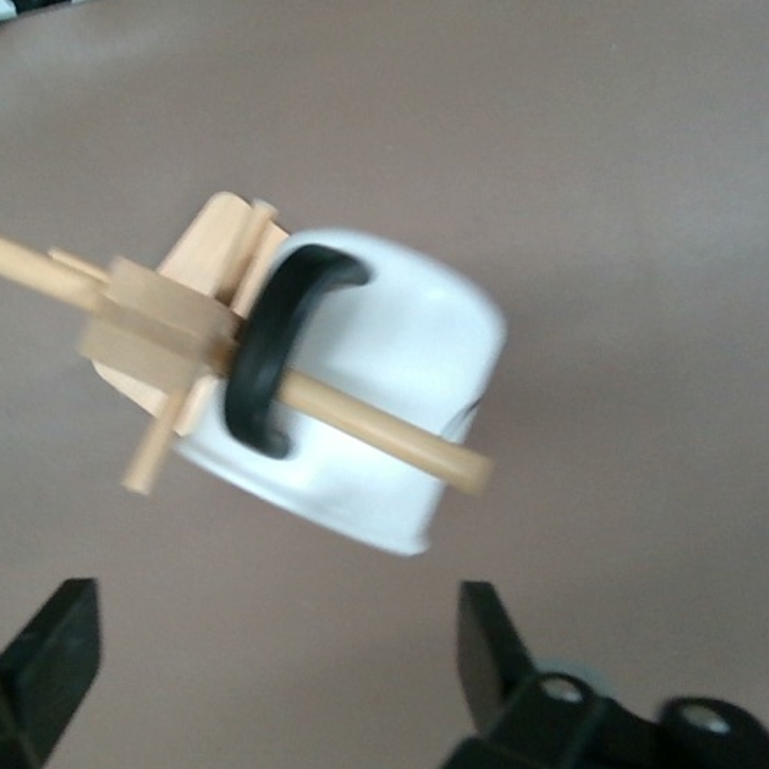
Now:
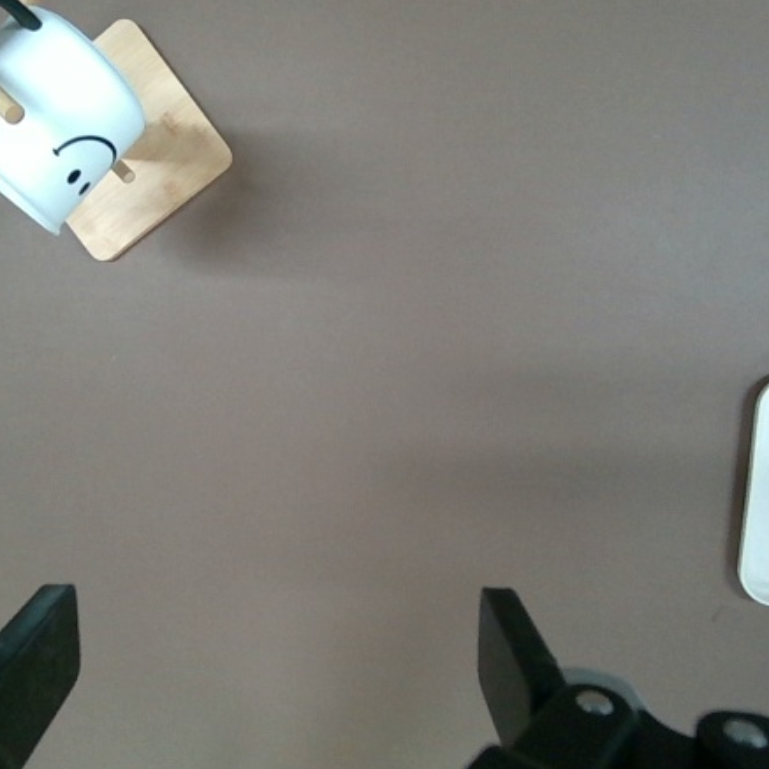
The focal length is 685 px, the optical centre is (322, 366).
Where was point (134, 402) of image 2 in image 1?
[348, 651]
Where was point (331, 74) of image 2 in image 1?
[482, 193]
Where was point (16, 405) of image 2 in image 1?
[199, 702]
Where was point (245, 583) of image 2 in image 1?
out of view
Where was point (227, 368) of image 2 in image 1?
[453, 575]
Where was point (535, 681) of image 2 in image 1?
on the gripper
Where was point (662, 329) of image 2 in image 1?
out of view
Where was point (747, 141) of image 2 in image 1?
out of view
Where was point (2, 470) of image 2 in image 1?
out of view
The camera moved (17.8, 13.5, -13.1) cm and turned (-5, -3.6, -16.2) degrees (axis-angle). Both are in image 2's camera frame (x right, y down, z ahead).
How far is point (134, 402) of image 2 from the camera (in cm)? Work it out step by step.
Match in image 1: (348, 651)
Lens distortion: small
Corrected for the turn = (348, 651) rotated by (5, 3.6, 16.2) degrees = (319, 586)
Shift in x = 319 - 134 = 185 px
Pixels from centre = 319 - 322 = -3 px
Depth = (focal length * move right - pixels from centre * move ahead) / shift = (685 * 17.8 - (-3) * (-13.1)) / 185 = (12193 - 39.3) / 185 = 12153.7 / 185 = 65.7 cm
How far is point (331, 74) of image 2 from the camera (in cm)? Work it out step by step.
Match in image 1: (482, 193)
Lens distortion: small
Corrected for the turn = (482, 193) rotated by (5, 3.6, 16.2) degrees = (585, 185)
Shift in x = 585 - 331 = 254 px
Pixels from centre = 585 - 322 = 263 px
Depth = (focal length * move right - pixels from centre * move ahead) / shift = (685 * 17.8 - 263 * (-13.1)) / 254 = (12193 - (-3445.3)) / 254 = 15638.3 / 254 = 61.6 cm
